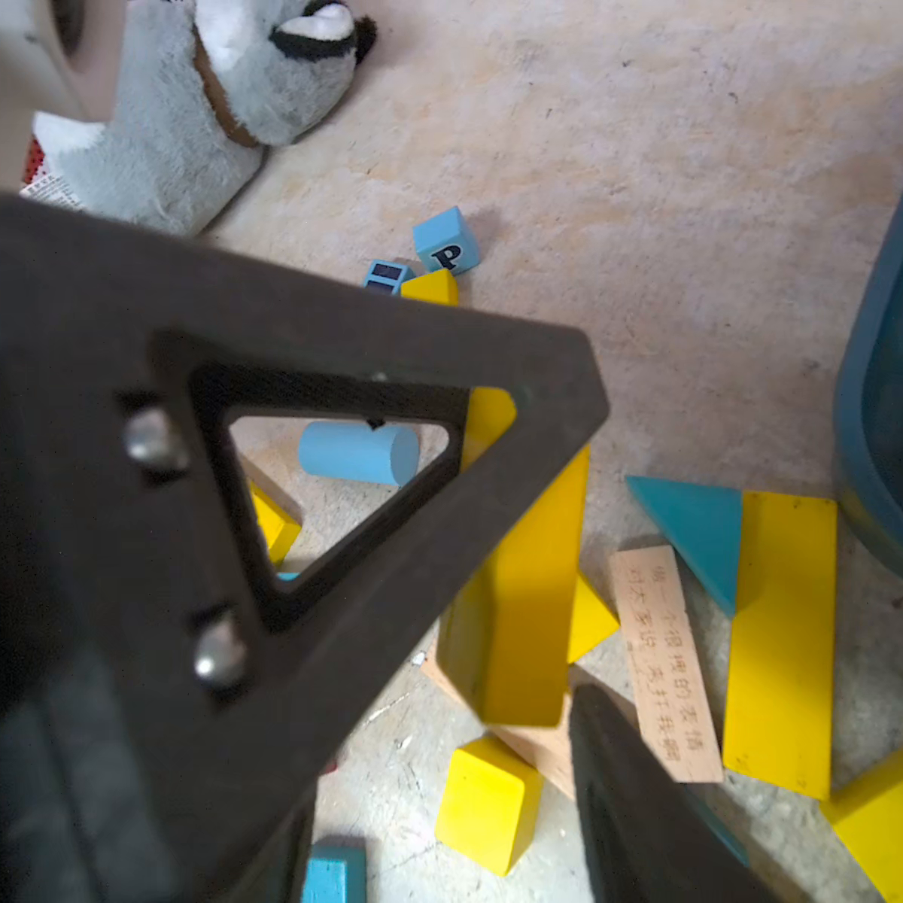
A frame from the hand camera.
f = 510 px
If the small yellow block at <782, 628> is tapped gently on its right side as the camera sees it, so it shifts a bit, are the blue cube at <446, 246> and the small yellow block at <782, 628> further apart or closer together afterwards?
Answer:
closer together
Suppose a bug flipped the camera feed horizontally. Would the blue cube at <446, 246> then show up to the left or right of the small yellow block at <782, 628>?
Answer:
right
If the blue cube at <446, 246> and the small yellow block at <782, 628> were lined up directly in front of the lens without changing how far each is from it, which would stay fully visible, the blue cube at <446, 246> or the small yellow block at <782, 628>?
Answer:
the small yellow block
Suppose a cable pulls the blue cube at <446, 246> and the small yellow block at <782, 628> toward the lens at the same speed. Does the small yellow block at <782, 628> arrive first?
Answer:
yes
